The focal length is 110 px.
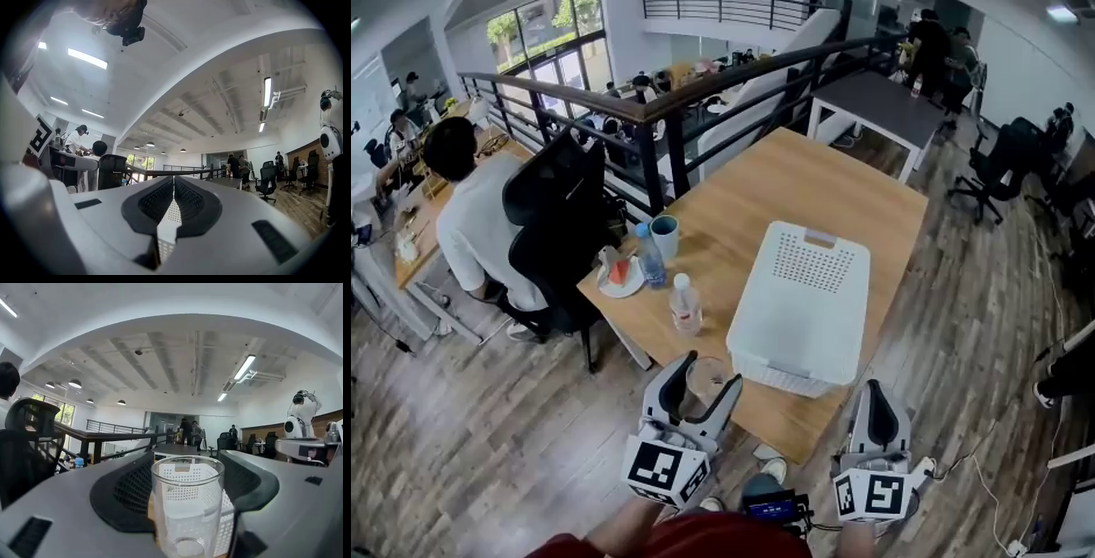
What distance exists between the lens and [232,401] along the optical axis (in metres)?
5.988

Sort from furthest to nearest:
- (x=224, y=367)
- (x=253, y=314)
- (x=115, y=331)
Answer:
(x=224, y=367)
(x=115, y=331)
(x=253, y=314)

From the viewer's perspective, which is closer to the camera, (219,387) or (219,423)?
(219,387)

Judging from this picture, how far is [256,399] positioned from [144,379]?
5.695 metres

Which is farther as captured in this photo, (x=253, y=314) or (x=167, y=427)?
(x=167, y=427)

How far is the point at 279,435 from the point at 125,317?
4.751 m

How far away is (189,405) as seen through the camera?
6.565 metres

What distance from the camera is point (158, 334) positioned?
241.1cm

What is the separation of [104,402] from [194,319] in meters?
8.290

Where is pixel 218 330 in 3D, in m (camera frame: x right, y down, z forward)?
(0.467, -0.908, 0.775)

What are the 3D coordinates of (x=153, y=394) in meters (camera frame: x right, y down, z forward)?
(-1.186, -1.704, 6.975)

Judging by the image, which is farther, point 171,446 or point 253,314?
point 171,446

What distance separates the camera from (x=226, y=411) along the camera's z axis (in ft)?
19.864

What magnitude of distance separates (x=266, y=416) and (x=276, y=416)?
588 millimetres

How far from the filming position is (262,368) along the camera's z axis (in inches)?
99.98

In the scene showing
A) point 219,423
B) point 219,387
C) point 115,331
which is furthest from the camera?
point 219,423

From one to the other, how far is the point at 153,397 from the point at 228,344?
552.8 centimetres

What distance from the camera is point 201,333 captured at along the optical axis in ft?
6.551

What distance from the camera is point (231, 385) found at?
3303mm

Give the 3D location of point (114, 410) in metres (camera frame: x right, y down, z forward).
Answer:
(-3.972, -0.613, 7.194)

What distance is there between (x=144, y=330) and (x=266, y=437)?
172.90 inches

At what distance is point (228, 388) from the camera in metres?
3.586

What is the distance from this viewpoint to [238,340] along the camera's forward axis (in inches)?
77.74
